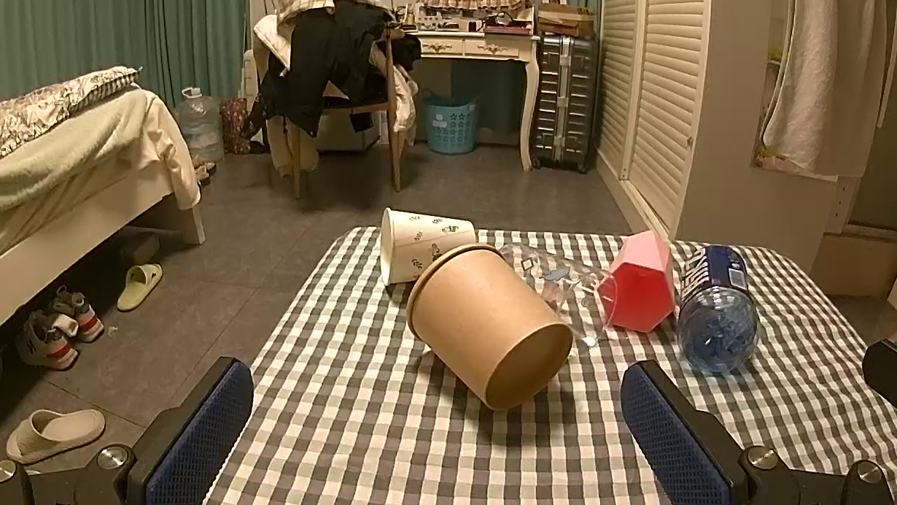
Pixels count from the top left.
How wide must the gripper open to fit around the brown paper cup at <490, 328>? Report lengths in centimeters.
7.6 cm
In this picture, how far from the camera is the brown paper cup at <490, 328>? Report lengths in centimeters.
26.7 cm
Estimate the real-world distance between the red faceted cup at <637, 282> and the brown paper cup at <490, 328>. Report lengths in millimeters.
157 mm
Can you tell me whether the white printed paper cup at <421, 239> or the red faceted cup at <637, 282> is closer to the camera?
the red faceted cup
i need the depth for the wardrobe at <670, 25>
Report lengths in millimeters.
1361 mm
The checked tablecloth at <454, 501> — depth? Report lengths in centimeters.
22.3 cm
